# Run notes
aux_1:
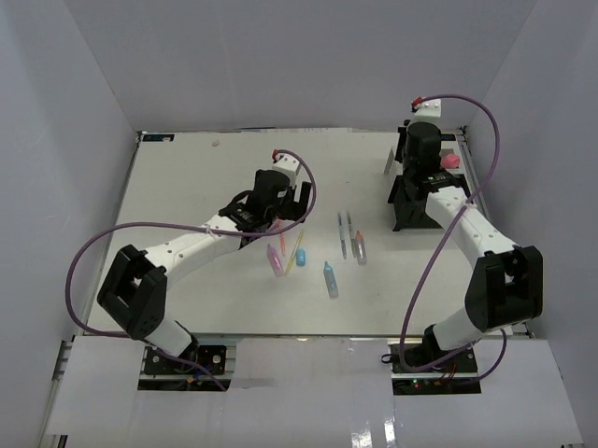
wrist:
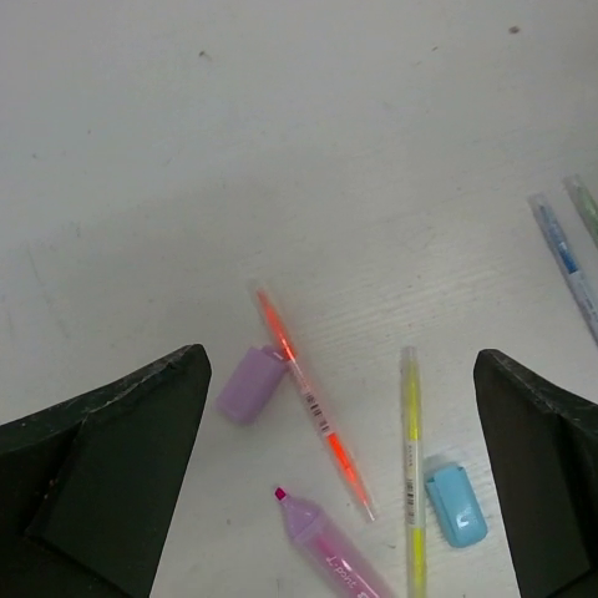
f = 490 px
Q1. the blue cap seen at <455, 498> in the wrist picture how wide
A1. 24 millimeters

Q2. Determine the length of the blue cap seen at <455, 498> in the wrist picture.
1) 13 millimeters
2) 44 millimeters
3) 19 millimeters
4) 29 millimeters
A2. 2) 44 millimeters

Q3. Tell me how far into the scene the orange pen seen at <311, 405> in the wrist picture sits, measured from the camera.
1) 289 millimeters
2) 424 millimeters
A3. 1) 289 millimeters

